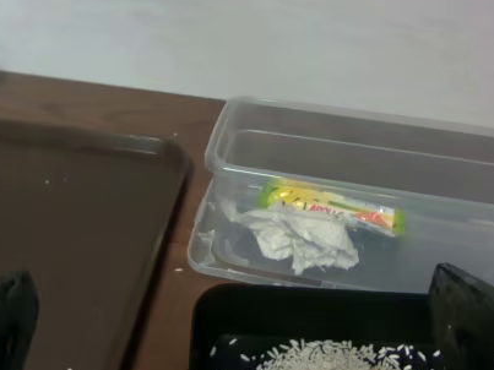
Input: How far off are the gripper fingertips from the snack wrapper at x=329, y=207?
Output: 26.6 centimetres
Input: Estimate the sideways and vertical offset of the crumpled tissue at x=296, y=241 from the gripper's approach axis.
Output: Right 5.4 centimetres and down 11.7 centimetres
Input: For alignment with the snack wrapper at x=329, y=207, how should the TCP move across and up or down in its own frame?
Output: Right 8.9 centimetres and down 11.2 centimetres
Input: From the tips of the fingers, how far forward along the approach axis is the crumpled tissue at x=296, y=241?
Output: 18.1 centimetres
